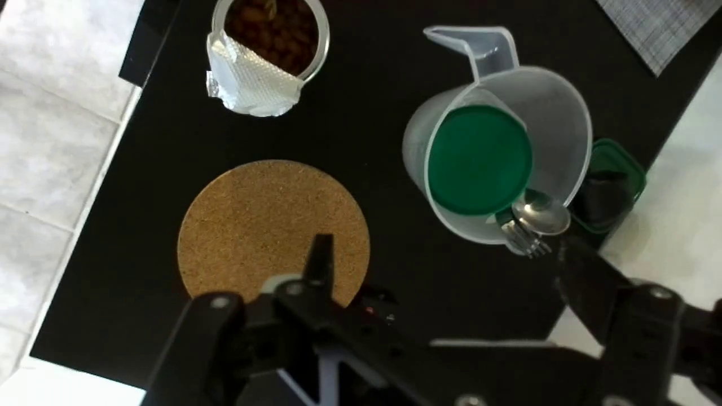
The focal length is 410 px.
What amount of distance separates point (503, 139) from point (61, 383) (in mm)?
1326

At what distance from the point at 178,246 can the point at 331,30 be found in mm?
244

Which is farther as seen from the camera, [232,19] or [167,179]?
[167,179]

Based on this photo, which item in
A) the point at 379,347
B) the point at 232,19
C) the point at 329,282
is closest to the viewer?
the point at 379,347

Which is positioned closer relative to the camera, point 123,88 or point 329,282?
point 329,282

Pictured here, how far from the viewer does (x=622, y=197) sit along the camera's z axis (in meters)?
0.447

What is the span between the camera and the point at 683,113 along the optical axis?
45.6cm

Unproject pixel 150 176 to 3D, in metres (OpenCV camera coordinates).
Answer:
(-0.193, -0.025, 0.375)

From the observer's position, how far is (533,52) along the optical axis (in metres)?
0.410

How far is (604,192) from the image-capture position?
442 mm

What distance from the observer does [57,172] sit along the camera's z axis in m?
1.038

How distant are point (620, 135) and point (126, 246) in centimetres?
51.6

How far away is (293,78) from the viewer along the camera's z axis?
0.320 metres

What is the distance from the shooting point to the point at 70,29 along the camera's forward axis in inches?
38.11

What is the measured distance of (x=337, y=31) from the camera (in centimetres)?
37.3

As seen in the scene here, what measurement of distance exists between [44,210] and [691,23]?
4.337 feet

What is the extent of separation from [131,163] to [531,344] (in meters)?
0.375

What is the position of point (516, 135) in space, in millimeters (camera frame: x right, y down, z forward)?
(124, -56, 335)

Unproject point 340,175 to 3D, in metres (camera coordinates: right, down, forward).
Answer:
(-0.022, -0.029, 0.406)

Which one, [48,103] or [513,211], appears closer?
[513,211]

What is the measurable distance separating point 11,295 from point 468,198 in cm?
127.2

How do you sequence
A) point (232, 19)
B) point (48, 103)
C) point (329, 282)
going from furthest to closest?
point (48, 103), point (232, 19), point (329, 282)

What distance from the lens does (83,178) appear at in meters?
1.054
